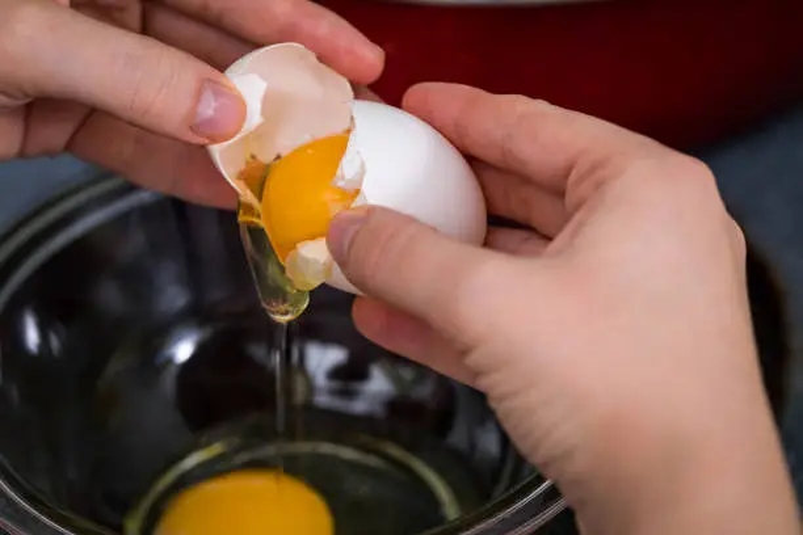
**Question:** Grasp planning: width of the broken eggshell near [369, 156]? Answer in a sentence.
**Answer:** For the broken eggshell near [369, 156], the width is 4.2 cm.

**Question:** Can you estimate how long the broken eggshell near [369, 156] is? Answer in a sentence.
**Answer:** In the real world, the longest dimension of the broken eggshell near [369, 156] is about 7.0 cm.

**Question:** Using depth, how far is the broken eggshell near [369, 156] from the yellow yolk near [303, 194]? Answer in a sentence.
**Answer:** Taking depth into account, the broken eggshell near [369, 156] and the yellow yolk near [303, 194] are 1.8 cm apart.

